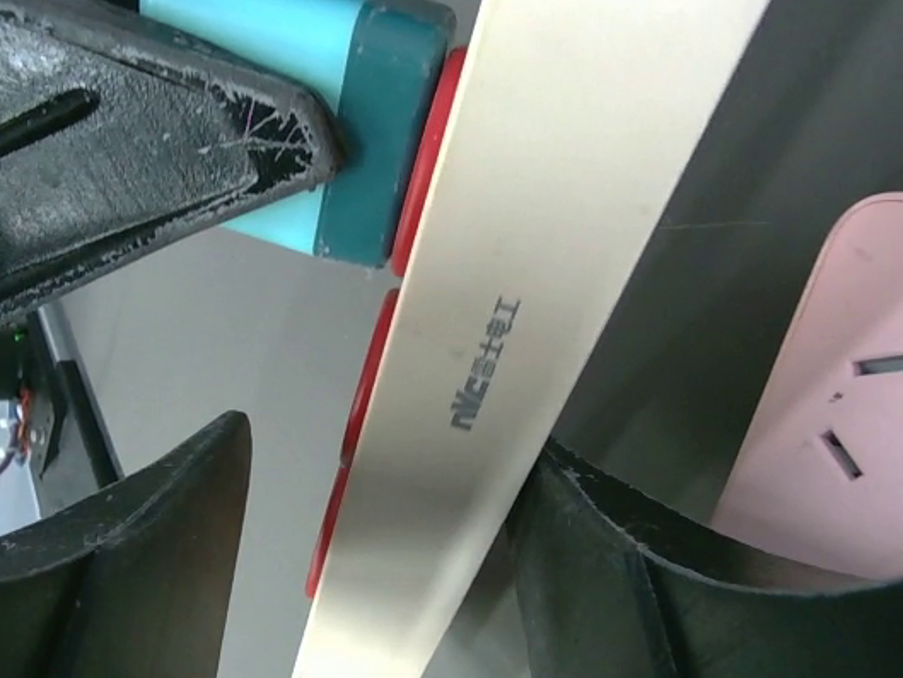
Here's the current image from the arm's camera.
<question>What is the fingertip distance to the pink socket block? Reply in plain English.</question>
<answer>Straight-line range from the fingertips to the pink socket block: 3.4 in.</answer>
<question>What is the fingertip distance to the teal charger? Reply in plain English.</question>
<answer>Straight-line range from the fingertips to the teal charger: 3.3 in.</answer>
